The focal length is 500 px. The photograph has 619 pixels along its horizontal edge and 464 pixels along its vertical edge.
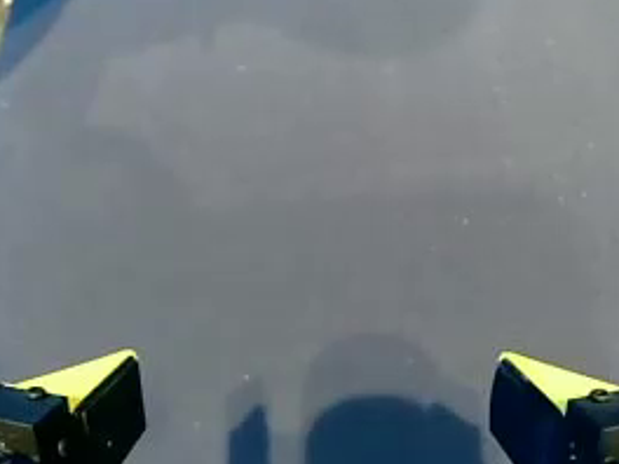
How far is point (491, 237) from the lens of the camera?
256 millimetres

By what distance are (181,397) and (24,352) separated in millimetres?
113

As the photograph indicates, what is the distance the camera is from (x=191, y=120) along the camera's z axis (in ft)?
0.996

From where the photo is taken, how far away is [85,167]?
0.305 meters

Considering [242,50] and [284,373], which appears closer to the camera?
[284,373]

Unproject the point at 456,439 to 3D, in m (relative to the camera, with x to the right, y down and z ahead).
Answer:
(0.073, 0.107, 0.229)

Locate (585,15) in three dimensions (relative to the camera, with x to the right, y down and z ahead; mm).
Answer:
(199, -152, 291)

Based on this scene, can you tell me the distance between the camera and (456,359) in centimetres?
24.1

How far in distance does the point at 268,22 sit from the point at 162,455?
0.285 meters

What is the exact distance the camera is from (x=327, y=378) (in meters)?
0.247

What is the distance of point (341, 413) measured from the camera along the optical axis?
9.47 inches

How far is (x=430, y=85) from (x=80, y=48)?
267 millimetres

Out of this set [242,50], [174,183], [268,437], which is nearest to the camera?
[268,437]

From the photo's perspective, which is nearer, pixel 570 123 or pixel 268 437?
pixel 268 437

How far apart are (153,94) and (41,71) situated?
11.8 cm

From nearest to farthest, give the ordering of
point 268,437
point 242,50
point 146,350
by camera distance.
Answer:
1. point 268,437
2. point 146,350
3. point 242,50

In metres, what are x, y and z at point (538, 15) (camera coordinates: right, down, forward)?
(0.161, -0.149, 0.295)

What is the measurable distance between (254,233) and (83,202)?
119 mm

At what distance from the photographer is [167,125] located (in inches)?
12.02

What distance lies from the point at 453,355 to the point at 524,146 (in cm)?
12.8

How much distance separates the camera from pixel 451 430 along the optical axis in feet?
0.755

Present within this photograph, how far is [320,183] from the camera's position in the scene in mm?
279

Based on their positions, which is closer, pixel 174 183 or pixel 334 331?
pixel 334 331
